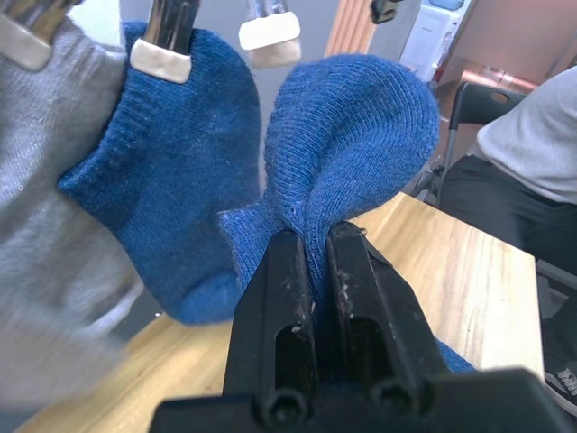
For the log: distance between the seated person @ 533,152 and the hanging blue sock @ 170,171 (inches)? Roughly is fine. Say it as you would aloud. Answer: thirty-nine inches
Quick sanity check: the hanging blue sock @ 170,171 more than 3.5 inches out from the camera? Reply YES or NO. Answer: YES
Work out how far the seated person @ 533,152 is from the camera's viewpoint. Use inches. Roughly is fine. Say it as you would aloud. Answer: thirty-five inches
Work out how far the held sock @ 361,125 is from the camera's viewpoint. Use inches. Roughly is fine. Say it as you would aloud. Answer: four inches
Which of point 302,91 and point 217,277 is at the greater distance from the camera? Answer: point 217,277
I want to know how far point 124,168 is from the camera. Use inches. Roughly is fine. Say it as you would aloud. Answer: five inches
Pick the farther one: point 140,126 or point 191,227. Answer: point 191,227
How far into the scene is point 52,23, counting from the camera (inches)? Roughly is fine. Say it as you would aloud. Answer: four inches
